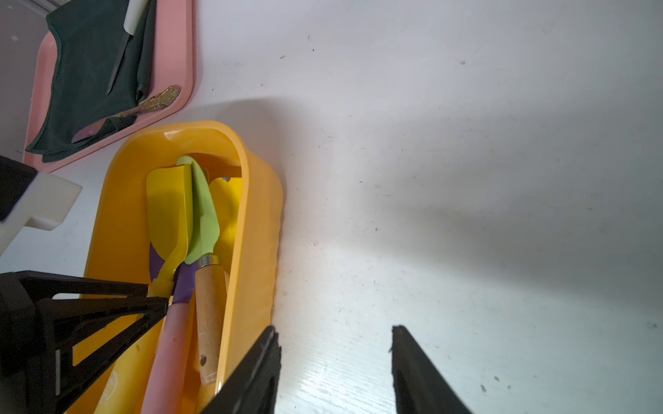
Right now, the green blade is sixteen centimetres from the gripper tips.
